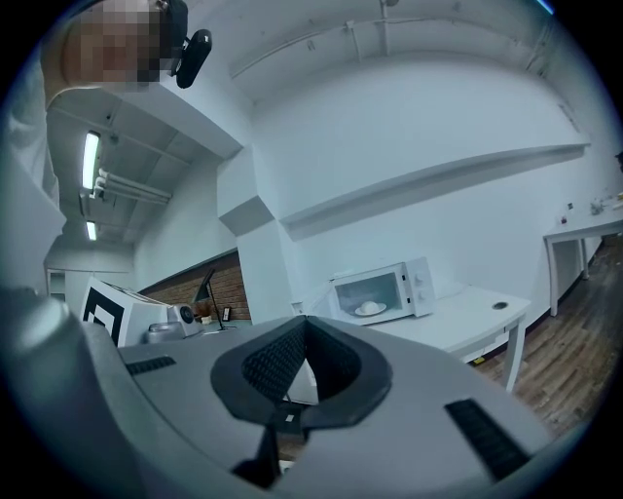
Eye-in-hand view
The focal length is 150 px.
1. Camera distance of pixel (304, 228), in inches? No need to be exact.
44 inches
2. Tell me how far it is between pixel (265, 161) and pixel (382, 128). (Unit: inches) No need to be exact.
36 inches
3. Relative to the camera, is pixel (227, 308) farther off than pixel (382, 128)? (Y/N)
Y
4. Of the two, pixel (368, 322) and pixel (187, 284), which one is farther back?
pixel (187, 284)
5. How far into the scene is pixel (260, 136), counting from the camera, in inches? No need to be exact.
46 inches
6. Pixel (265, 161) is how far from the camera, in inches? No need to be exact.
42 inches
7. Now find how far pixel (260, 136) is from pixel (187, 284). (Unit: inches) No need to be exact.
82 inches
